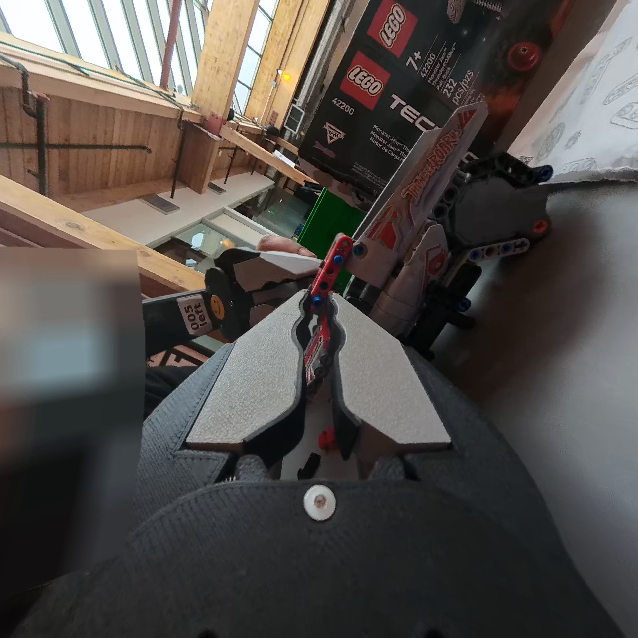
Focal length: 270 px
[request] Work out how far pixel (472, 218) is from the camera's viewpoint.
[reply] 0.4 ft
[request] Work out how far pixel (544, 35) is from the camera's viewpoint.
[reply] 0.7 ft
[request] Work out how far pixel (237, 24) is from the camera's viewpoint.
[reply] 13.3 ft
[request] Work out how far pixel (105, 79) is from the camera's viewpoint.
[reply] 9.7 ft
[request] Work out how far pixel (132, 180) is from the camera's viewpoint.
[reply] 13.8 ft
